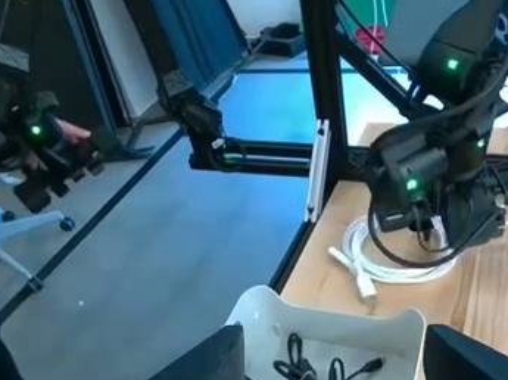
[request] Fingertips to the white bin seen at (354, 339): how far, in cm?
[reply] 43
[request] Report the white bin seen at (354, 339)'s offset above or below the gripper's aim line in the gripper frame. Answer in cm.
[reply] 21 down
